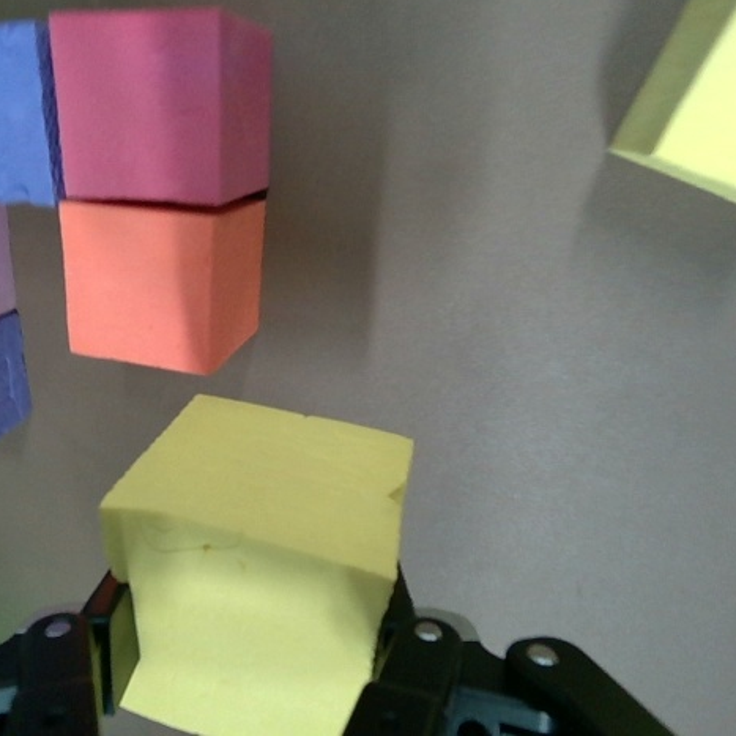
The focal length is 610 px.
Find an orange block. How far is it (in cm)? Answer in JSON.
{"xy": [161, 279], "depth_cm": 22.1}
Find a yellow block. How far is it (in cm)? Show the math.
Pixel: (252, 527)
Opposite edges: (104, 545), (386, 601)
Size in the image = √((386 − 104)² + (601 − 545)²) = 288 px
True size ≈ 6.1 cm
Depth = focal length × true size / size in the image = 610 × 6.1 / 288 = 12.9 cm
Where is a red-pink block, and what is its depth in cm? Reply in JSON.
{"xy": [161, 89], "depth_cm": 19.7}
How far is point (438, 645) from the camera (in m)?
0.110
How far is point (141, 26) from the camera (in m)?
0.191
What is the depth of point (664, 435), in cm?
25.5
